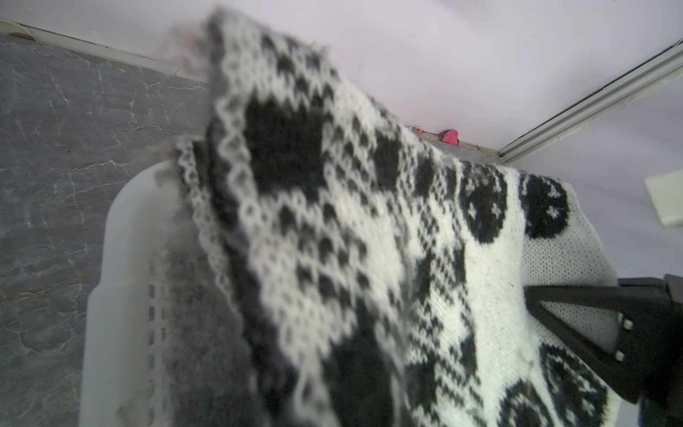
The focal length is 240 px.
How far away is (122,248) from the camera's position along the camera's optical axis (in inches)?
4.46

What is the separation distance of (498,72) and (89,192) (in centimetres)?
52.4

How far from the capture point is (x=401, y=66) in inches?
13.37

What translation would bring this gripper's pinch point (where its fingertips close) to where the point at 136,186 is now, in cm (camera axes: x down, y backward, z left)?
(-6.1, -2.6, 10.5)

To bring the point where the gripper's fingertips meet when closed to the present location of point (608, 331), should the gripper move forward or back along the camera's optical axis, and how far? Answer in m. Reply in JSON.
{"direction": "forward", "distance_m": 0.050}

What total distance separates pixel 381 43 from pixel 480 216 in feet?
0.814

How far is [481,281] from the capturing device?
0.166 meters

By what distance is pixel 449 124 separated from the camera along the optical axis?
1.572ft

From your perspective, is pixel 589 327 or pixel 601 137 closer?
pixel 589 327

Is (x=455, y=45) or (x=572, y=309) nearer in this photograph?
(x=572, y=309)

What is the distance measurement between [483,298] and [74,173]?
12.85 inches

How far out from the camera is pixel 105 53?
0.237 m

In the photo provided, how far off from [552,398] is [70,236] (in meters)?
0.375

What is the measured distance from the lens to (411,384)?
3.61 inches

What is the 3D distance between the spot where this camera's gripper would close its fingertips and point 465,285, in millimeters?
98

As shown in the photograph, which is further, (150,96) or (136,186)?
(150,96)

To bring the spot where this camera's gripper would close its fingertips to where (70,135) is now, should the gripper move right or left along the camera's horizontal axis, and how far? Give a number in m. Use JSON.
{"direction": "left", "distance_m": 0.229}

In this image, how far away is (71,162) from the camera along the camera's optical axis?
19.5 cm

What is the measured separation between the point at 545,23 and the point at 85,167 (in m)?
0.536

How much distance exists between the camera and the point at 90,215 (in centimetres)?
18.9

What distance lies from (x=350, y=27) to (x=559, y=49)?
324mm

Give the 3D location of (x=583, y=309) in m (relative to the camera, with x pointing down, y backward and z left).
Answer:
(0.062, -0.159, -0.161)

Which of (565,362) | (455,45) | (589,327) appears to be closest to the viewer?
(589,327)

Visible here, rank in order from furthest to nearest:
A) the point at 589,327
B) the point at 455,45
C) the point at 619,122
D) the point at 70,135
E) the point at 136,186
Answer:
the point at 619,122, the point at 455,45, the point at 70,135, the point at 589,327, the point at 136,186

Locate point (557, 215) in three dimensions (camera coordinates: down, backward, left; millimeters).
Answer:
(4, -193, -174)

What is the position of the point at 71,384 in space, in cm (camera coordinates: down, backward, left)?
(10.7, -15.7, 17.8)

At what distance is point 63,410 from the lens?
15.2 centimetres
